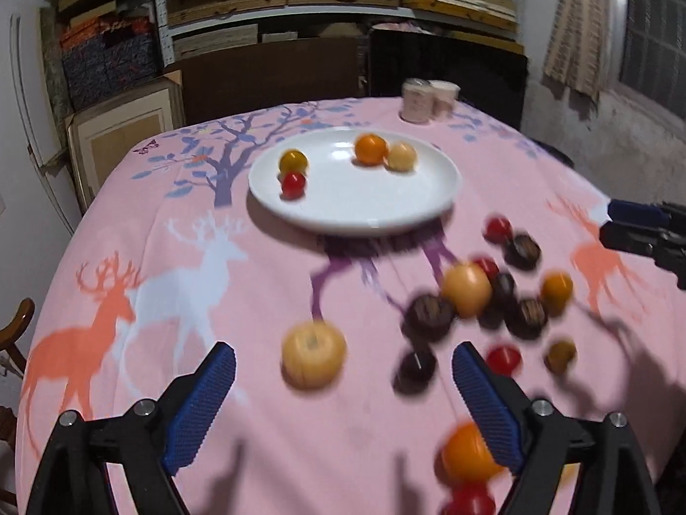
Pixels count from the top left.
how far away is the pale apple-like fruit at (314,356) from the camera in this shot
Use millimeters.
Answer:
about 184 millimeters
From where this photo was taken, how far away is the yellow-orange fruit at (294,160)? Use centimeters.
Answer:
about 35.8 centimeters
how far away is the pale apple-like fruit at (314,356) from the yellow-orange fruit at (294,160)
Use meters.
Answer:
about 0.261 meters
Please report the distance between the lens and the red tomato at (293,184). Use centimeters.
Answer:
about 32.8 centimeters
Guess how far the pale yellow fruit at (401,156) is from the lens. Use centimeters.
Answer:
about 37.6 centimeters
